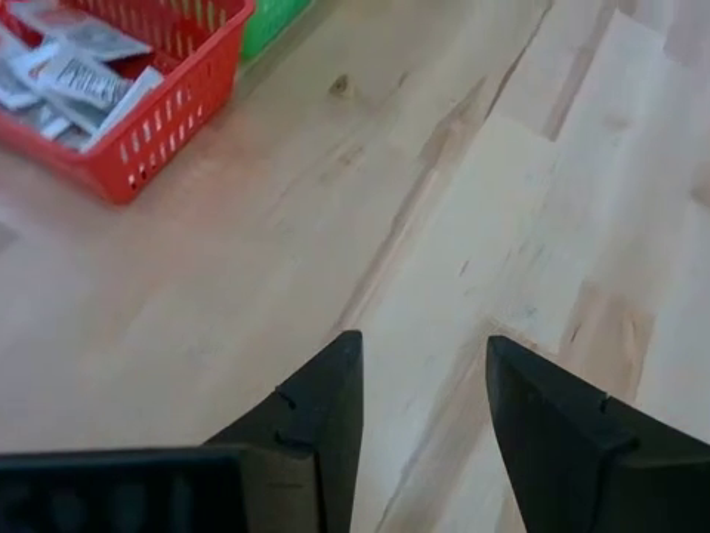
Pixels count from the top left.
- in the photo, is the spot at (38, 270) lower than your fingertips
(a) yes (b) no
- (b)
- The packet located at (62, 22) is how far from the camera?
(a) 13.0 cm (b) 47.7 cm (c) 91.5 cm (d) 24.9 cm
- (d)
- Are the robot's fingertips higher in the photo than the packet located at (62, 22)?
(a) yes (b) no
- (b)
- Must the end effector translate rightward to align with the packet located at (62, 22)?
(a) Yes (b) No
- (b)
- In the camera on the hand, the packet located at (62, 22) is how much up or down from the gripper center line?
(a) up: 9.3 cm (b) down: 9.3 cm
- (a)
